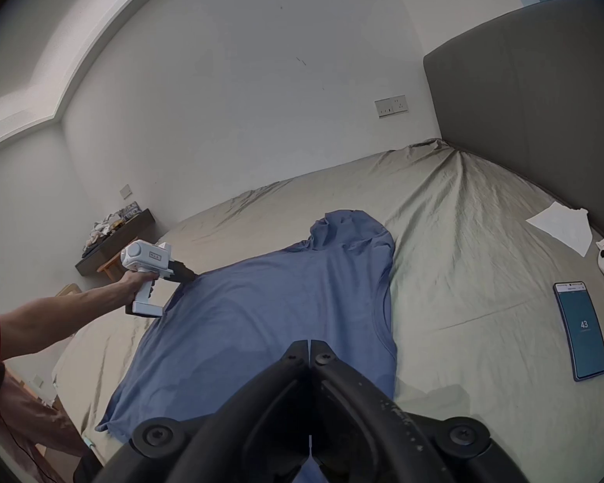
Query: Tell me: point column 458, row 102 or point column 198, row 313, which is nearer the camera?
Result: point column 198, row 313
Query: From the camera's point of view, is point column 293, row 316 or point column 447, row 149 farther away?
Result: point column 447, row 149
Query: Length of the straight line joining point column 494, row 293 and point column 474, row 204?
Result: 11.8 inches
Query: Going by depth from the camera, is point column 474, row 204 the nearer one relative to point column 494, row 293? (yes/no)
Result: no
